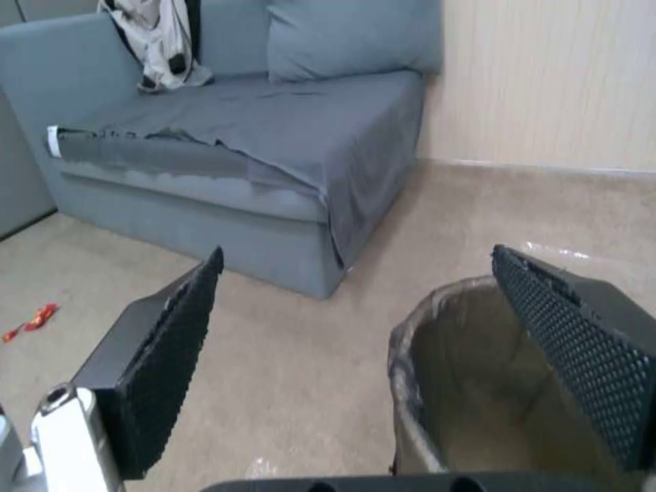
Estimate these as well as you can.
Is the point at (126,243) more in the foreground than the small red wrapper at (31,325)? Yes or no?
Answer:
No.
Does the point at (517,228) or the point at (70,236) sit farther from the camera?
Answer:
point at (70,236)
How far into the scene is the point at (235,263), counting from the camera (cm)? Number only.
Answer:
100.5
Roughly how far is the small red wrapper at (31,325) from the point at (70,236) in the actual scene (cm)? Number only.
Answer:
47.0
